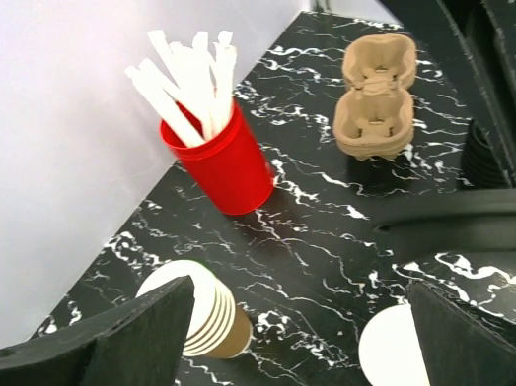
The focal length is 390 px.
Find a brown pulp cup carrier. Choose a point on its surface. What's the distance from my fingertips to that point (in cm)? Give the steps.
Where the fingertips would meet: pixel (301, 289), depth ≈ 14.9 cm
Brown pulp cup carrier: pixel (377, 94), depth ≈ 54.4 cm
Forward = object depth − fingertip depth = 54.4 − 14.9 = 39.5 cm
Right of the fingertips ≈ 10.3 cm
Down from the fingertips ≈ -22.7 cm
Straight-line distance = √(forward² + right² + down²) = √(39.5² + 10.3² + (-22.7)²) = 46.7 cm
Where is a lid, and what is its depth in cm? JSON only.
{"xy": [394, 354], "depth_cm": 35.3}
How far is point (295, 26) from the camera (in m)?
0.777
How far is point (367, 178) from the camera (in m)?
0.561
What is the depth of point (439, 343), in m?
0.117
